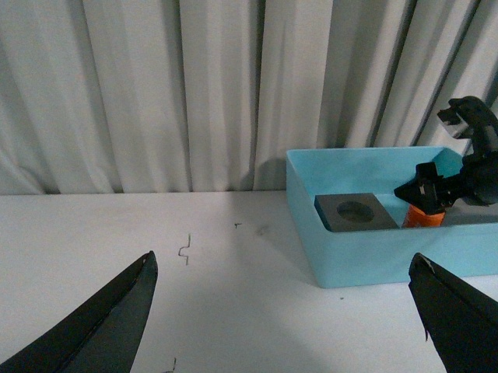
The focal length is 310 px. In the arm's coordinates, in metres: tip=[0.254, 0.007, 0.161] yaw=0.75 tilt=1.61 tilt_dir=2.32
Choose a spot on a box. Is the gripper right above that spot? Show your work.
Box: pixel (373, 252)
Spot straight below the gripper: below the image
Offset right in the image ≈ 0.148 m
Offset up in the image ≈ 0.218 m
Image right, in the arm's axes = (cos(yaw), sin(yaw)) = (cos(0.75), sin(0.75)) = (0.732, 0.682)
Image up, in the arm's axes = (-sin(yaw), cos(yaw)) = (-0.682, 0.732)
Move = offset right · image right + offset up · image up = 0.148 · (0.732, 0.682) + 0.218 · (-0.682, 0.732) = (-0.040, 0.261) m
New position = tip + move = (0.254, 0.007) + (-0.040, 0.261) = (0.214, 0.268) m
Distance to move = √((-0.040)² + 0.261²) = 0.264 m
Lined up (within 0.02 m)? 0.264 ≥ 0.02, so no
